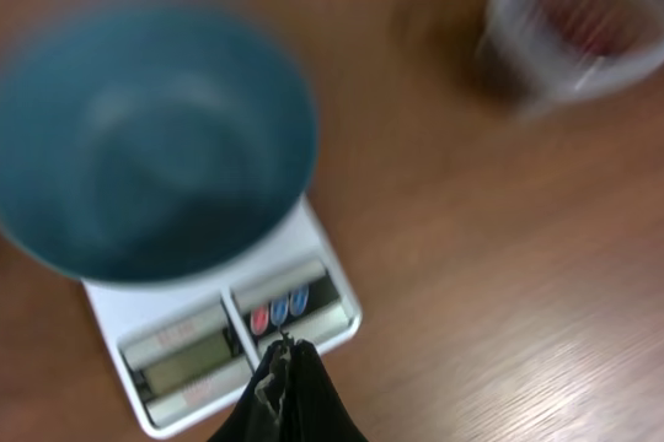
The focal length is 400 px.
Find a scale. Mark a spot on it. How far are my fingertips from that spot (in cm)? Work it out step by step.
Where the fingertips would meet: at (295, 362), depth ≈ 9.5 cm
Scale: at (191, 329), depth ≈ 25.5 cm
Forward = object depth − fingertip depth = 25.5 − 9.5 = 16.0 cm
Right of the fingertips ≈ -6.8 cm
Down from the fingertips ≈ 3.5 cm
Distance = √(forward² + right² + down²) = √(16.0² + (-6.8)² + 3.5²) = 17.7 cm
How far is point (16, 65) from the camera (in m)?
0.207
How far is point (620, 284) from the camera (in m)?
0.327
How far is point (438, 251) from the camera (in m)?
0.316
